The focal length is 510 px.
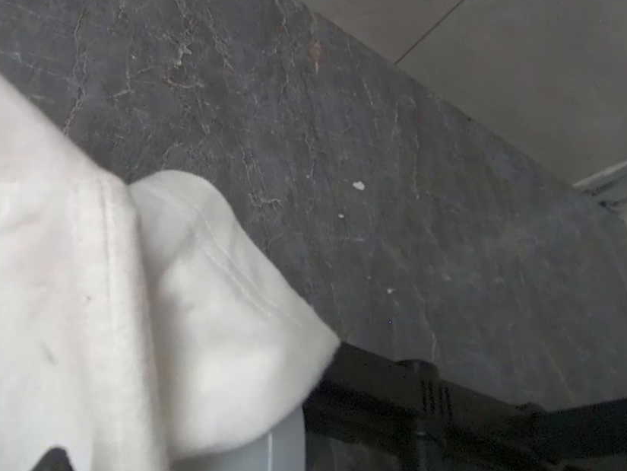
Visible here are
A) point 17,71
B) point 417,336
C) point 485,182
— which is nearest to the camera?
point 17,71

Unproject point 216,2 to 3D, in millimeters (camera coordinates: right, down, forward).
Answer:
(-72, -160, 354)

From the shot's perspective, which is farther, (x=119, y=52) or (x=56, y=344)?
(x=119, y=52)

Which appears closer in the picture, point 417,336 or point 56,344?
point 56,344

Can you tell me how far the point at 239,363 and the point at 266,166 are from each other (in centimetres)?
20.0

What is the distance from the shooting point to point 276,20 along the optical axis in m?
0.389

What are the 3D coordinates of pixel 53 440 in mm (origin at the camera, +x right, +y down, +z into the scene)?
(-55, 40, 103)

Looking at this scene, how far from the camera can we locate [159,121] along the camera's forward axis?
28.3 centimetres

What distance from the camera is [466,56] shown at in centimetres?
52.8

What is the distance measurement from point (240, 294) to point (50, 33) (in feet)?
0.701

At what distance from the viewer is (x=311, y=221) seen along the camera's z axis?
32.3 cm

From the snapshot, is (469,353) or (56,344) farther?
(469,353)

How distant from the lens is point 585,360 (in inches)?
17.15

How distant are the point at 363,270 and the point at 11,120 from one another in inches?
9.51

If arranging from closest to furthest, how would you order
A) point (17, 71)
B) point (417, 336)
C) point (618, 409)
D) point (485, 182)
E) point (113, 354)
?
point (113, 354), point (17, 71), point (618, 409), point (417, 336), point (485, 182)

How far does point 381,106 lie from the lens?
1.381 feet

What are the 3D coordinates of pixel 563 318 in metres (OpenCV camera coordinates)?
(0.186, 0.056, 0.443)

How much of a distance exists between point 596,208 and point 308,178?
0.356m

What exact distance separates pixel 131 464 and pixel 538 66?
1.751ft

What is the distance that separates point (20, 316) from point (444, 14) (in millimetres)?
478

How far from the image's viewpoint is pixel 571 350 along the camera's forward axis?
431 millimetres

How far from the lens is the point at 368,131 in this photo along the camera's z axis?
0.398m

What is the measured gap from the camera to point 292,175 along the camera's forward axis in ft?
1.081
